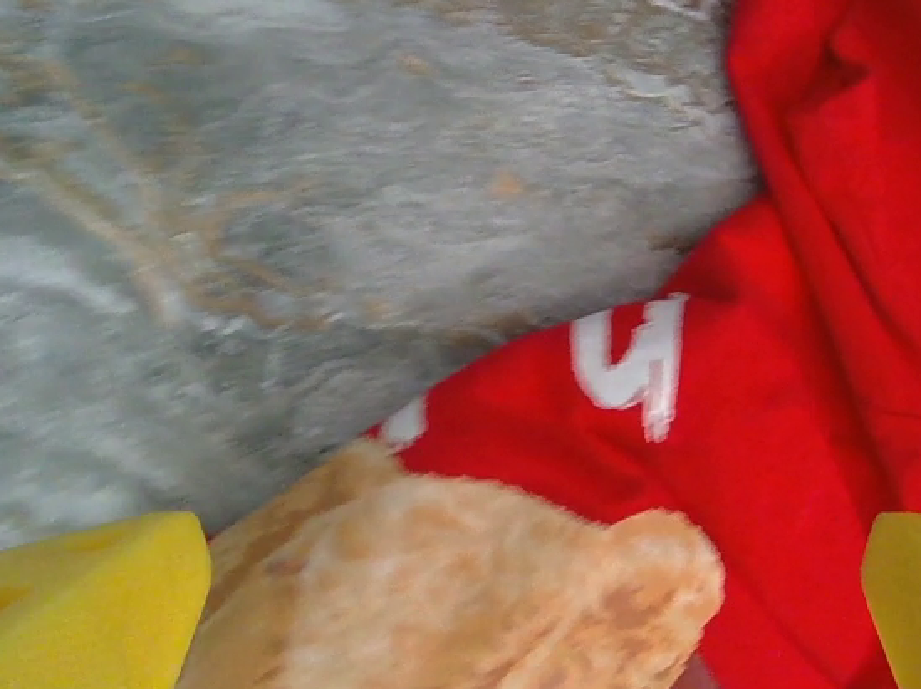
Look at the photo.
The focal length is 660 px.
- gripper advance to level with the red cloth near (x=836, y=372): 10 cm.
- the red cloth left/right from fingers: Right by 9 cm.
